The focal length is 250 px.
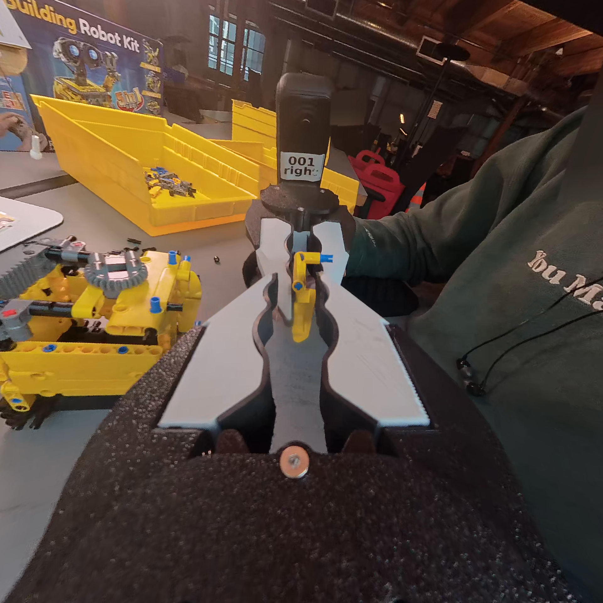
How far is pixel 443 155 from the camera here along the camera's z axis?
1.133 m

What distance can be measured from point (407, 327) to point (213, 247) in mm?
315

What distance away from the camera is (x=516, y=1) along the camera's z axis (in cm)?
337.2

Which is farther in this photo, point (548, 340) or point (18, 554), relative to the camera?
point (548, 340)

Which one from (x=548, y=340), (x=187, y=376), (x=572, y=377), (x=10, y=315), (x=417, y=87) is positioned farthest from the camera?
(x=417, y=87)

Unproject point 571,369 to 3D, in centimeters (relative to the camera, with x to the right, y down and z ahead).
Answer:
(19.3, 4.9, 18.1)

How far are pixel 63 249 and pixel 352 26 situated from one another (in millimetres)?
6303

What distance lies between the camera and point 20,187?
0.365 meters

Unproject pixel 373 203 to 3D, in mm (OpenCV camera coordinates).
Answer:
(340, -462, 1199)

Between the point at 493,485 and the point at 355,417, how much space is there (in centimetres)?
3.0

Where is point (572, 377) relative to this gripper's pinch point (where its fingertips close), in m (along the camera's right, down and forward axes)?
(0.191, 0.068, 0.026)

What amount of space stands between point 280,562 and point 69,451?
19.0cm

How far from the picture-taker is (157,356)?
0.474ft

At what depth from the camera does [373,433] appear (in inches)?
2.52

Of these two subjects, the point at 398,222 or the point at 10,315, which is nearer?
the point at 10,315

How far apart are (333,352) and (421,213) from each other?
0.397 m

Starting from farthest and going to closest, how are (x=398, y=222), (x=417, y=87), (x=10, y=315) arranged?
(x=417, y=87) > (x=398, y=222) > (x=10, y=315)

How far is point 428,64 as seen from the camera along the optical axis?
4.520 m

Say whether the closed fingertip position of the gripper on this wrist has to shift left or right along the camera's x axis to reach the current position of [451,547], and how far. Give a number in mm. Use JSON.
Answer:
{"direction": "right", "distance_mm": 25}

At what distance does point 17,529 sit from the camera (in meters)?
0.127

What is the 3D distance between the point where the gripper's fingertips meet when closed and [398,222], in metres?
0.315

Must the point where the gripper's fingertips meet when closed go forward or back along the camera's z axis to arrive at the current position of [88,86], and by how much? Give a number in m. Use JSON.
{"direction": "forward", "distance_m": 0.326}

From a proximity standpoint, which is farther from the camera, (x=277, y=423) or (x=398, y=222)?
(x=398, y=222)

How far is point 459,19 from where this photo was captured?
13.607ft

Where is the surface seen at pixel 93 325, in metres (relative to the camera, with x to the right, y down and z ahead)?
(-0.174, 0.020, 0.212)

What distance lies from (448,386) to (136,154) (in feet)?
2.222

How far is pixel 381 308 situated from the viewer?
0.363m
